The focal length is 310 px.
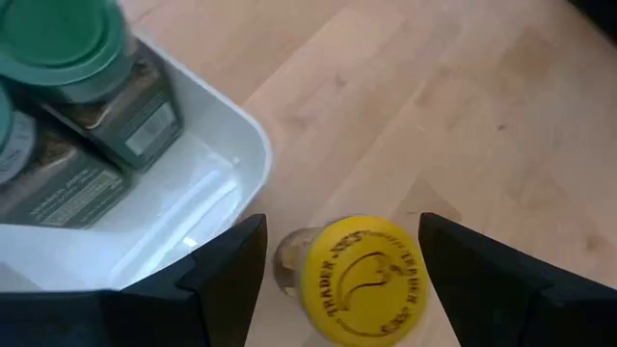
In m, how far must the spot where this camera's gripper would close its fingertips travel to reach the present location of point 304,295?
0.027

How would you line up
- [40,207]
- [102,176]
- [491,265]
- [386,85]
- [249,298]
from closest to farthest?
[491,265] → [249,298] → [40,207] → [102,176] → [386,85]

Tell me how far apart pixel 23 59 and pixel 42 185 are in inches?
1.87

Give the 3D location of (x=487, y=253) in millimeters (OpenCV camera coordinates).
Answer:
(41, 18, 73)

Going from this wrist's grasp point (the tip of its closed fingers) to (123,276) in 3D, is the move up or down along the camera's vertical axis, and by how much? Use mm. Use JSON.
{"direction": "down", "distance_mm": 40}

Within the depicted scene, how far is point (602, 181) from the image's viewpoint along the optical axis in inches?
11.62

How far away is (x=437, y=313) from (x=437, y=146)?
131mm

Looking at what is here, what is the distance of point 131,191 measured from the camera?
193 millimetres

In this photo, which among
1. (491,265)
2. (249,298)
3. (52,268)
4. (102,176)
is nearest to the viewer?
(491,265)

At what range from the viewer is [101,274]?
7.12 inches

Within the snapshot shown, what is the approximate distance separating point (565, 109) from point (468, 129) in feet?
0.393

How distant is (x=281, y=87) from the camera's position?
9.40 inches

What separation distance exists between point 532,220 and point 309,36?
246 millimetres

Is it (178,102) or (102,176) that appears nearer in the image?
(102,176)

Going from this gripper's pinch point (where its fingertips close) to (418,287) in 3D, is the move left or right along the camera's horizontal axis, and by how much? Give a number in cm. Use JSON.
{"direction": "right", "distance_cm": 3.0}

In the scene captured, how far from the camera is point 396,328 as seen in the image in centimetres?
11.3

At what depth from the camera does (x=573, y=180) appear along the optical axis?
0.287 meters

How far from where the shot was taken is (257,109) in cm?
23.1

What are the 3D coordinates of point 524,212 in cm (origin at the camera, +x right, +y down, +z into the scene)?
(18.5, 3.1, 26.7)

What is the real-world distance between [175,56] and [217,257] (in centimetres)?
20.1

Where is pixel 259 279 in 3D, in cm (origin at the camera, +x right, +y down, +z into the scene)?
(-1.7, 3.3, 10.2)

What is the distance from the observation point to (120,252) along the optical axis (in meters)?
0.186

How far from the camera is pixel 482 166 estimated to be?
0.267m

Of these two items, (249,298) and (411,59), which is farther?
(411,59)

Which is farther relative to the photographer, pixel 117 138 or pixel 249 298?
pixel 117 138

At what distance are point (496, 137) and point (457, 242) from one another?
0.784 feet

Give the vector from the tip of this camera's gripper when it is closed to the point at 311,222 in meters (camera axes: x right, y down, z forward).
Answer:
(-0.010, 0.013, 0.113)
